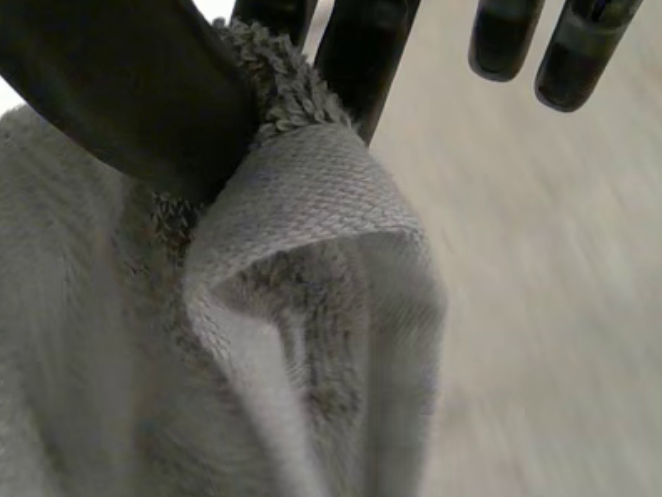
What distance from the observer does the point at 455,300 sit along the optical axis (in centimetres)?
68.8

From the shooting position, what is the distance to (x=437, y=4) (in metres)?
0.866

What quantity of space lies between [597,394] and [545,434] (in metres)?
0.058

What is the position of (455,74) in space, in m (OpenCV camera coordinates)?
(0.151, -0.211, 0.805)

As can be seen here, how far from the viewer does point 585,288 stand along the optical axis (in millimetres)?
636

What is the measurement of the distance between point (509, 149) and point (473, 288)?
6.48 inches

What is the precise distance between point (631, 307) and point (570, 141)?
0.631 feet

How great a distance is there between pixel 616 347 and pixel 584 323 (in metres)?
0.035

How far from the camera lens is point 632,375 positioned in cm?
58.7

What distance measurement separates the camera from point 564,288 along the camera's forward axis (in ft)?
2.113

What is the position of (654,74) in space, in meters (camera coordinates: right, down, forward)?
(0.337, -0.181, 0.695)

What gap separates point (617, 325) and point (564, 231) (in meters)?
0.108

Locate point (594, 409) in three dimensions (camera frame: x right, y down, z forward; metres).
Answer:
(0.233, 0.142, 0.590)

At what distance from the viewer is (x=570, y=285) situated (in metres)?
0.643

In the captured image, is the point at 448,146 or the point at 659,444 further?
the point at 448,146

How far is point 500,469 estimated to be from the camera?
1.977 feet

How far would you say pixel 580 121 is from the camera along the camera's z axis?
0.708 m

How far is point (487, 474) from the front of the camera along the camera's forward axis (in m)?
0.605

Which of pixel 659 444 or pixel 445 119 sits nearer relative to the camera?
pixel 659 444

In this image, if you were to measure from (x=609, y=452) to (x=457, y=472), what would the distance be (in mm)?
134
